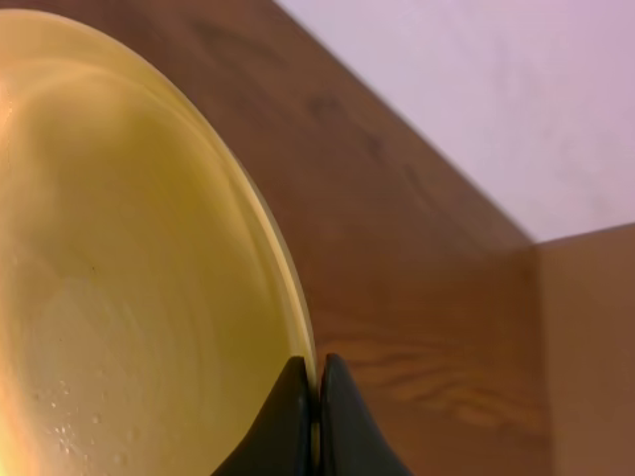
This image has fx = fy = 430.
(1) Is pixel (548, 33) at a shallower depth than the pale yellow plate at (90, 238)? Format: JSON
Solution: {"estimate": false}
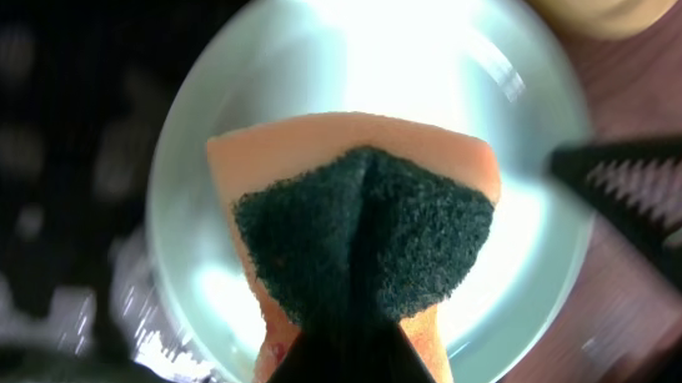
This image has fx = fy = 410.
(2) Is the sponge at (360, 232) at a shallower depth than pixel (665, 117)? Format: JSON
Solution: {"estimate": true}
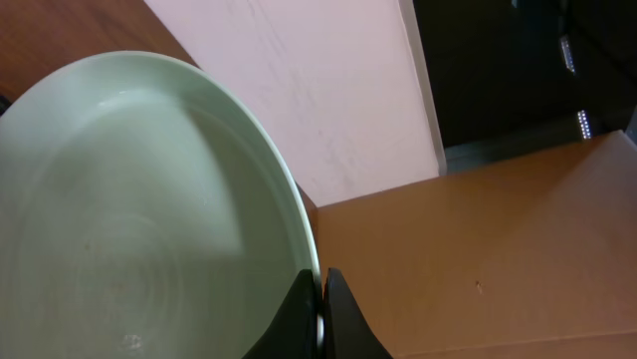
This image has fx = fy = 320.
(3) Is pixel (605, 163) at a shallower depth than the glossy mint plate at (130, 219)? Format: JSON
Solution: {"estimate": false}
